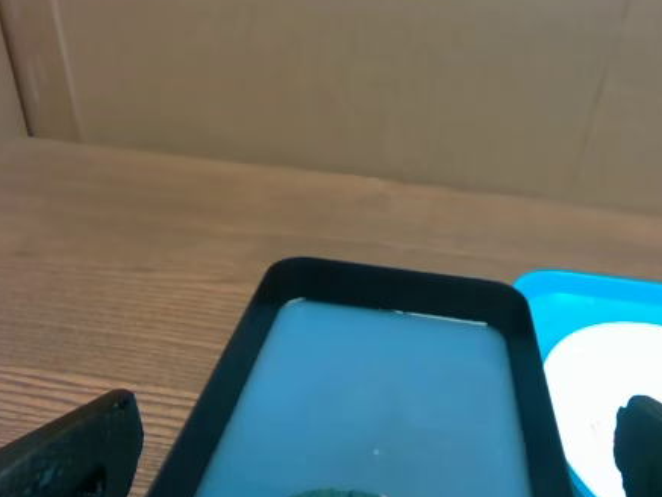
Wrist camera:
[request] Range to pixel <255, 241>?
[reply] roughly 47.2 cm
[request] How far back from the lens is pixel <479, 125>?
[reply] roughly 55.6 cm
[request] What is the depth value of pixel <217, 161>?
[reply] roughly 63.3 cm
[request] Can you tell how much farther the camera is from pixel <397, 90> than from pixel <94, 432>?
[reply] roughly 47.2 cm
[request] How far would I have to move to get from pixel <255, 241> to pixel <94, 432> in a straight line?
[reply] roughly 39.0 cm
[request] the depth at pixel <111, 320>?
[reply] roughly 37.0 cm
